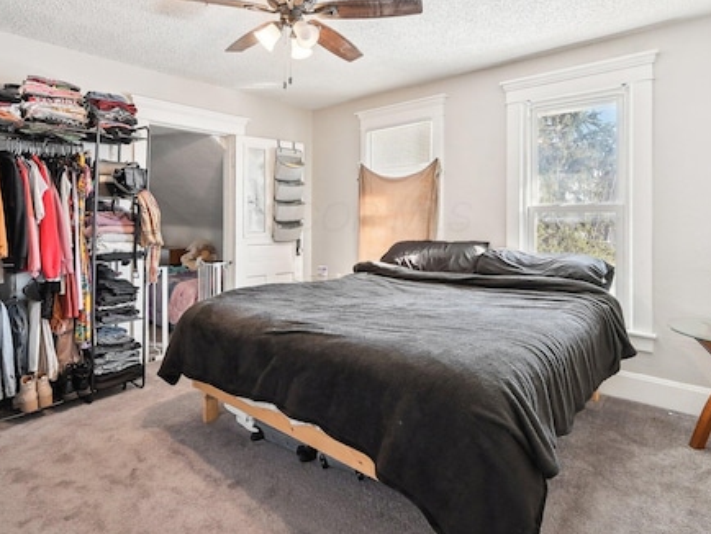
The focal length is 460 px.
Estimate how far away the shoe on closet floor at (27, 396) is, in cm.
263.7
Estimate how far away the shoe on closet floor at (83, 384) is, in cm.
286.7
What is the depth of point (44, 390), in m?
2.70
